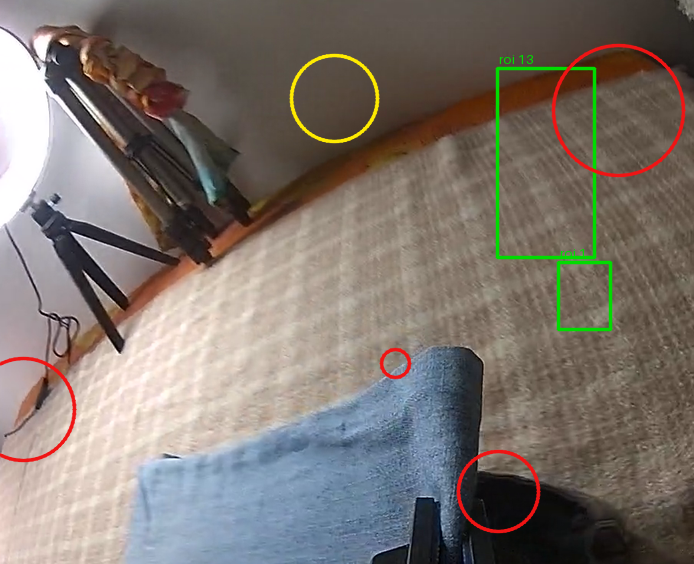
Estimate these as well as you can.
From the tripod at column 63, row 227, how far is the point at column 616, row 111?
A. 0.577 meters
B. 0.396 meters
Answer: A.
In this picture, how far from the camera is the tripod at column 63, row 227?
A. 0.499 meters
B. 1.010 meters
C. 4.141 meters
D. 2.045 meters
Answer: A.
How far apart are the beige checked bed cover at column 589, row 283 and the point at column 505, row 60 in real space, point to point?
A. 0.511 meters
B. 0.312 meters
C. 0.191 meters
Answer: B.
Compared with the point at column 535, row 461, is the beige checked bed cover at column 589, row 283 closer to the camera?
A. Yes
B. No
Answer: B.
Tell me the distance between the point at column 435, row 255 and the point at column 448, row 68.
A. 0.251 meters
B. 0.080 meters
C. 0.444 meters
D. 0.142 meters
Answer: A.
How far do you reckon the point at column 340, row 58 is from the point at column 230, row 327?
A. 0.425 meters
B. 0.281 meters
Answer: B.
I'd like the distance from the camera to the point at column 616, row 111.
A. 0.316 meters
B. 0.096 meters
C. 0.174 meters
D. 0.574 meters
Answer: A.
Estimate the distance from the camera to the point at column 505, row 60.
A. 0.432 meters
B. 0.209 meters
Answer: A.
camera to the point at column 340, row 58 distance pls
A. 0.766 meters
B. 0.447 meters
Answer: B.
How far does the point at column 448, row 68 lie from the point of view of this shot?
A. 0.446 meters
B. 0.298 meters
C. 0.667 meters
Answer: A.
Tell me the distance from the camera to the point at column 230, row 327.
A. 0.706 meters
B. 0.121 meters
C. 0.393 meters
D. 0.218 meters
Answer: C.
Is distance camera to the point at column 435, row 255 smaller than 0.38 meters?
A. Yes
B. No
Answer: A.
